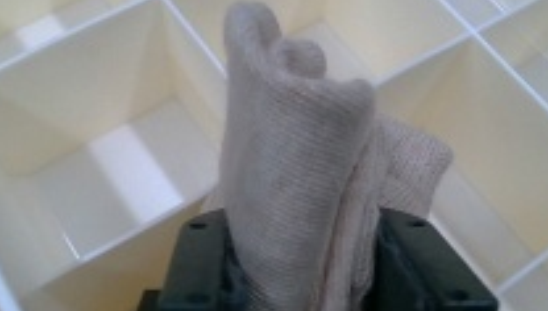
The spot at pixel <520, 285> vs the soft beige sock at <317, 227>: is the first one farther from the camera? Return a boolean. true
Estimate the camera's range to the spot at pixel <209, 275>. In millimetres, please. ~77 millimetres
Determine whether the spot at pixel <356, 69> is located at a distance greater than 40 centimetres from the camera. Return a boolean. false
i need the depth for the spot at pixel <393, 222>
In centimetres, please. ~9.3 centimetres
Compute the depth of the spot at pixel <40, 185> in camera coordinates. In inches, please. ~7.1 inches
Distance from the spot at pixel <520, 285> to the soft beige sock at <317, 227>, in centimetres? ~11.8 centimetres
